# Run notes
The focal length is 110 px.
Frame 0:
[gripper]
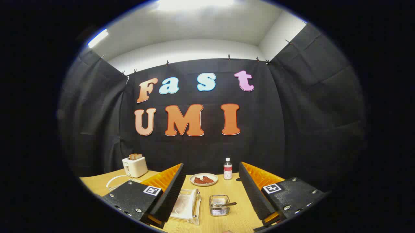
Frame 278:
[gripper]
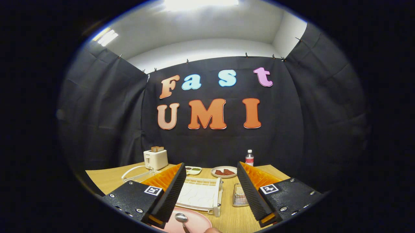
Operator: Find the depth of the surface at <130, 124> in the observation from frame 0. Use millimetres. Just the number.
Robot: 964
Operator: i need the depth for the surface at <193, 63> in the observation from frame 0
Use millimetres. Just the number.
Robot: 1092
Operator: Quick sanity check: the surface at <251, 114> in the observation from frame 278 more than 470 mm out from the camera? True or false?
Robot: true
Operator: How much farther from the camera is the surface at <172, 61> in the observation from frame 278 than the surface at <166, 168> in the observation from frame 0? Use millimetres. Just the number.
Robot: 507
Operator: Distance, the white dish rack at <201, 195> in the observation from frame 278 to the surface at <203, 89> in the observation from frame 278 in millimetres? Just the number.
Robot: 1048
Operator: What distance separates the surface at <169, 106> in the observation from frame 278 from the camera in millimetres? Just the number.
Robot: 1121
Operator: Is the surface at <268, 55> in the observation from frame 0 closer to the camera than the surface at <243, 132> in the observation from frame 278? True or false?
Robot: false
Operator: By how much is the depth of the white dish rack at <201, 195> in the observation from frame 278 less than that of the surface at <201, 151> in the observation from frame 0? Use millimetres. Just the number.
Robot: 522
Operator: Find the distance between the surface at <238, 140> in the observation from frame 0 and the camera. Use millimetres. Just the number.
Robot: 894
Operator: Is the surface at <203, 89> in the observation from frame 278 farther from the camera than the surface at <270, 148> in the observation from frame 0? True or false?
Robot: true
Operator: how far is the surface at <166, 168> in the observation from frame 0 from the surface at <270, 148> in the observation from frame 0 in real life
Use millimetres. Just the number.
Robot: 999
